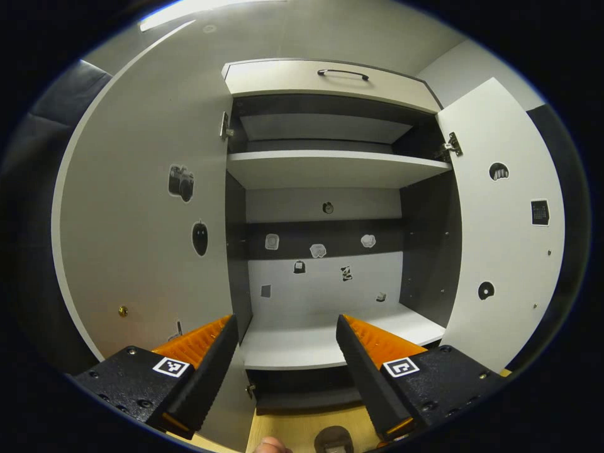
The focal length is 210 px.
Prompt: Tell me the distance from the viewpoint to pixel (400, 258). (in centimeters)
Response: It's roughly 60.1 centimeters from the lens.

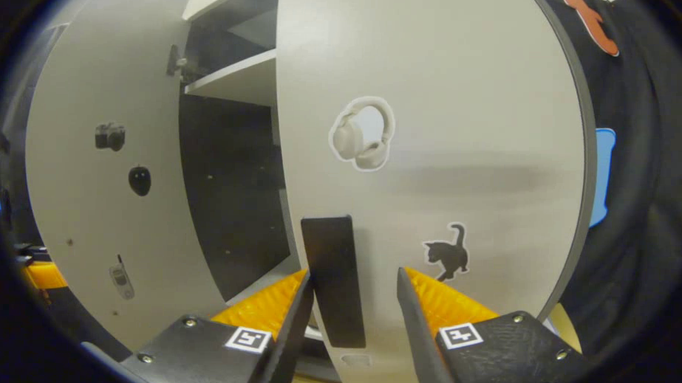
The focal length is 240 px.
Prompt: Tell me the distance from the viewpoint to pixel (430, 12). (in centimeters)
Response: It's roughly 12.5 centimeters from the lens.

